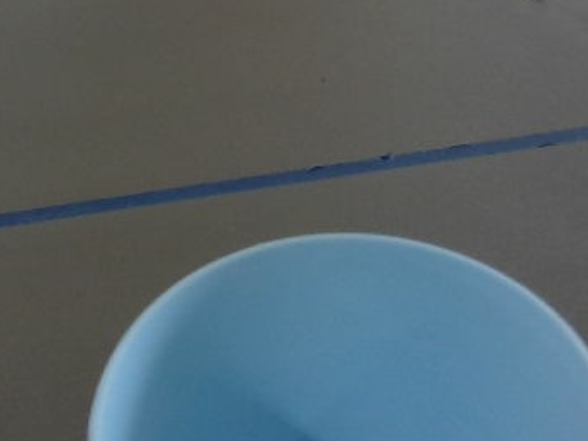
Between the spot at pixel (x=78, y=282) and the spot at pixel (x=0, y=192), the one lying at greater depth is the spot at pixel (x=0, y=192).
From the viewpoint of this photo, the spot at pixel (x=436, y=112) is 14.0 inches away.
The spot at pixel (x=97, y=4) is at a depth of 19.3 inches.
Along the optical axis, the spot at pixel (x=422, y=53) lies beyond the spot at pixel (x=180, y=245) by 4.8 inches.
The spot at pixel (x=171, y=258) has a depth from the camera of 11.0 inches.
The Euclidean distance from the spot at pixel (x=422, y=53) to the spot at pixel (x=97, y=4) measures 8.5 inches.
